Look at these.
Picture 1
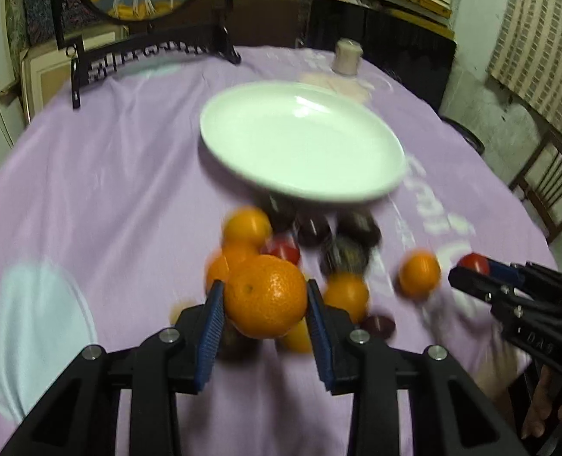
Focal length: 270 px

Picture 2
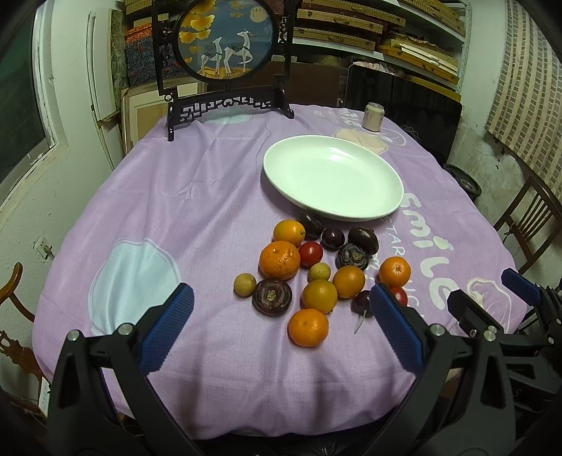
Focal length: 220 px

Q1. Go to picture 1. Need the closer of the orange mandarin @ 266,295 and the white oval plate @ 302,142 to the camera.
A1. The orange mandarin is nearer the lens.

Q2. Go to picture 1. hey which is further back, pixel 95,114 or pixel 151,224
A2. Pixel 95,114 is deeper.

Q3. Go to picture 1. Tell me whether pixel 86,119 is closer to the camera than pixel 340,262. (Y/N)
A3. N

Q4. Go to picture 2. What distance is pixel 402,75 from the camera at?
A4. About 109.0 centimetres.

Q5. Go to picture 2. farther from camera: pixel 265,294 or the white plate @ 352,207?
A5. Looks like the white plate @ 352,207.

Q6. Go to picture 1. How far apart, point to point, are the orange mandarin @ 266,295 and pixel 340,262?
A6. It comes to 11.4 centimetres.

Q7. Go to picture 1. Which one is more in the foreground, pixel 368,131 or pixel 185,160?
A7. Looks like pixel 185,160.

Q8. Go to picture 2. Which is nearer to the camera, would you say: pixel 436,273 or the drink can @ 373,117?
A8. That would be pixel 436,273.

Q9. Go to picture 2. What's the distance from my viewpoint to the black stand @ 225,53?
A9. 44.7 centimetres or so.

